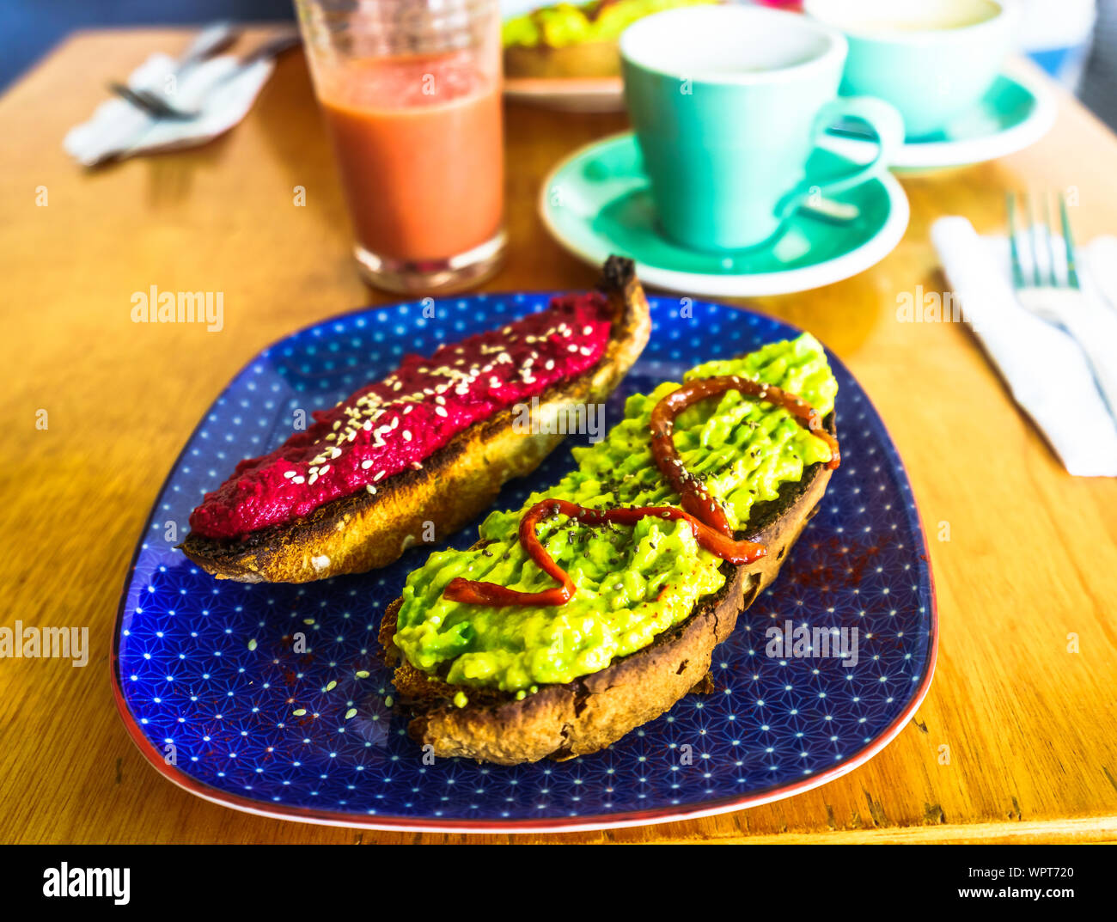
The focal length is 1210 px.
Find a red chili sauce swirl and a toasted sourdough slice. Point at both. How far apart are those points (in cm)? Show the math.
Red chili sauce swirl: pixel (678, 479), depth ≈ 34.4 cm
Toasted sourdough slice: pixel (438, 478), depth ≈ 37.9 cm
Gap across the image ≈ 7.2 cm
Depth gap = 37.9 - 34.4 = 3.5 cm
Distance = sqrt(gap across the image^2 + depth gap^2) = sqrt(7.2^2 + 3.5^2) = 8.0 cm
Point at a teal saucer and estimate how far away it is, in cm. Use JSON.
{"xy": [784, 265], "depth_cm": 47.4}
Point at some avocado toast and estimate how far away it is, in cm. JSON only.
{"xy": [614, 572], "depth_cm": 32.5}
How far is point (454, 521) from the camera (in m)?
0.39
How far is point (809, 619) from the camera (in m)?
0.34
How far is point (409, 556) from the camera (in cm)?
38.0
